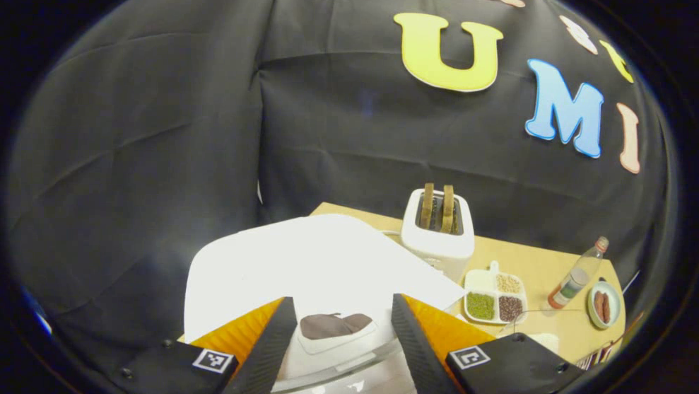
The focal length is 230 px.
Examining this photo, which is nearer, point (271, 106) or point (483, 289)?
point (483, 289)

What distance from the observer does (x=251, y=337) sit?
8.4 centimetres

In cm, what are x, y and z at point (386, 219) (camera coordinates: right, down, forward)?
(12.3, 8.3, 72.5)

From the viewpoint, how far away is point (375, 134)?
717 millimetres

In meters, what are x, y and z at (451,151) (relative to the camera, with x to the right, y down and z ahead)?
(0.330, -0.169, 0.661)

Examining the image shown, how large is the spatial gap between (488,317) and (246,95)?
1.01 m

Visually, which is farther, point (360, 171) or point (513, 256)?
point (360, 171)

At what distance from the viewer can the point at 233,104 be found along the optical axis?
0.64 m

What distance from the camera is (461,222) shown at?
0.41 metres

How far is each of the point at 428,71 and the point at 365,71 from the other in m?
0.20

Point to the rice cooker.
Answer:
(324, 279)

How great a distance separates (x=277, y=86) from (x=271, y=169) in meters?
0.39

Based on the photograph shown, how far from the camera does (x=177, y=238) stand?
0.58 metres

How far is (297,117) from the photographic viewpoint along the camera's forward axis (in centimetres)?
76.9

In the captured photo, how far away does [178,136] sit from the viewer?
517 mm

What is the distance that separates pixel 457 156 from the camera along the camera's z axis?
66.2 centimetres

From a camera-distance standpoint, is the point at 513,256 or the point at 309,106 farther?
the point at 309,106

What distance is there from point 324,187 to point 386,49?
2.031 ft
